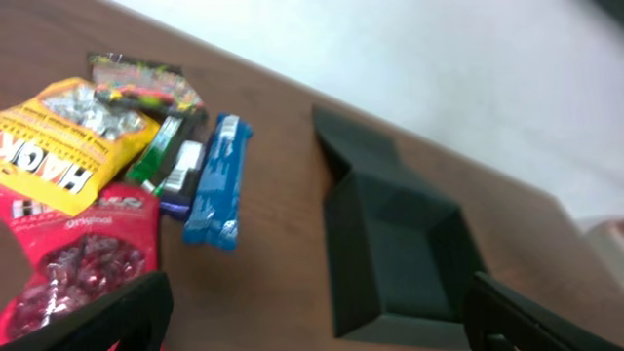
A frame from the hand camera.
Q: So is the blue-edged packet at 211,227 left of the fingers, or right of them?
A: left
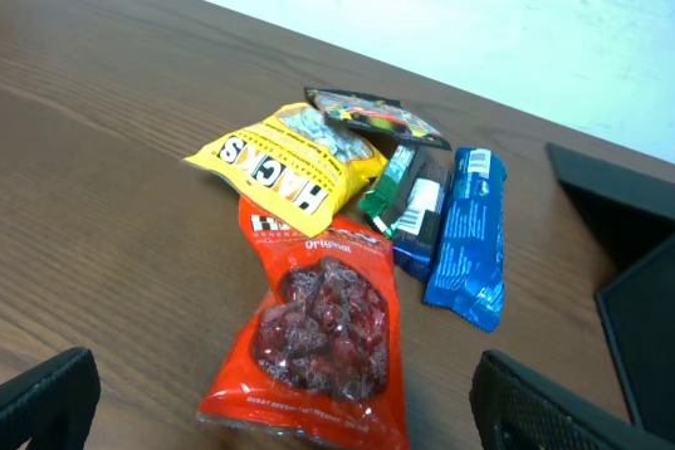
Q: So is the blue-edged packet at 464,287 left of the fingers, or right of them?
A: right
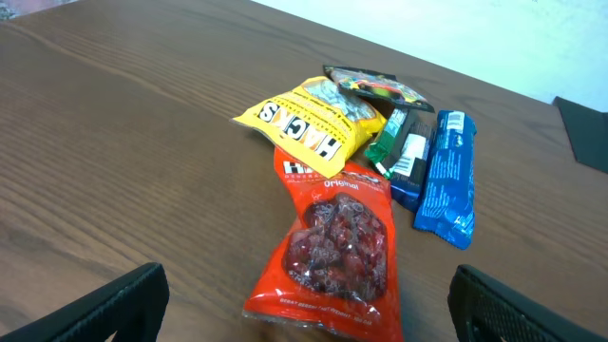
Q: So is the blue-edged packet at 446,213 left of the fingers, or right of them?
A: right
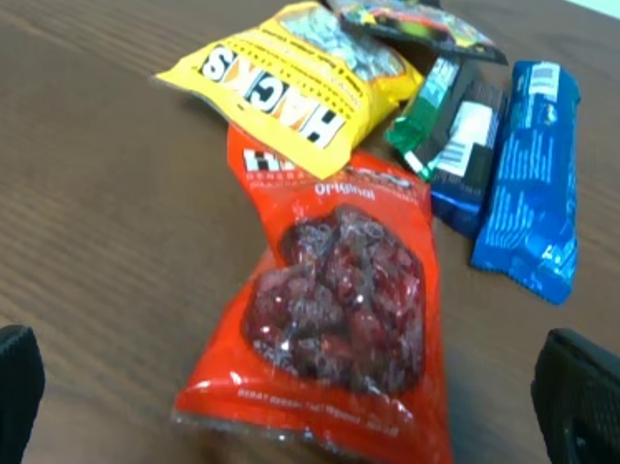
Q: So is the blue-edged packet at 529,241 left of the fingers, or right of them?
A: right
